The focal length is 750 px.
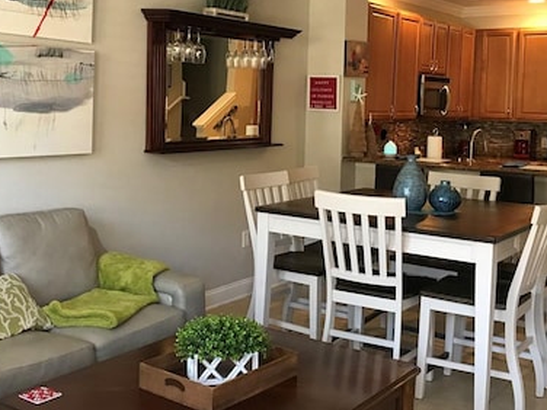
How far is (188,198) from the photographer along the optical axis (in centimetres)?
486

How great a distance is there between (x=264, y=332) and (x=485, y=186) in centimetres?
257

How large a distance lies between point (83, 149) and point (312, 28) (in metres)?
2.42

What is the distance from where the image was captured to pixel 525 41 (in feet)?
25.1

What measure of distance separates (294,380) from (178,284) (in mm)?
1232

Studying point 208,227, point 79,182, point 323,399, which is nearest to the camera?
point 323,399

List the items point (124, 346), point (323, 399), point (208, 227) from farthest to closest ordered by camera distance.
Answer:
point (208, 227) → point (124, 346) → point (323, 399)

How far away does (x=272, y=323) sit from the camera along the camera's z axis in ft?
14.6

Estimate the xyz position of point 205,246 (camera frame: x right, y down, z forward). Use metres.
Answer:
(-0.46, 0.28, 5.08)

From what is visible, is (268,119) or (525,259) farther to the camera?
(268,119)

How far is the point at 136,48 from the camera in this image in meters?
4.29

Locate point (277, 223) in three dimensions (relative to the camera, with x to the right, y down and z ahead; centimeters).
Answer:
(2, 10, 405)

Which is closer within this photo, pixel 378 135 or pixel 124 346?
pixel 124 346

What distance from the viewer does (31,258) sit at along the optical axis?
3533 millimetres

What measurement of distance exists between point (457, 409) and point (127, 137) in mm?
2299

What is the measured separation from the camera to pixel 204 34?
467cm

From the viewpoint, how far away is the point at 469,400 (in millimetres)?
3737

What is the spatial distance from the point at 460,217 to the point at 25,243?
84.9 inches

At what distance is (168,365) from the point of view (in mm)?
2549

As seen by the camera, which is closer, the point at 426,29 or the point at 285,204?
the point at 285,204

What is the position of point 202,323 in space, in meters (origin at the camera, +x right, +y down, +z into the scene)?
(-0.23, 0.38, 2.45)

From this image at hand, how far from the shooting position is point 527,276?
3438 millimetres

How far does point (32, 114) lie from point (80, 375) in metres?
1.63
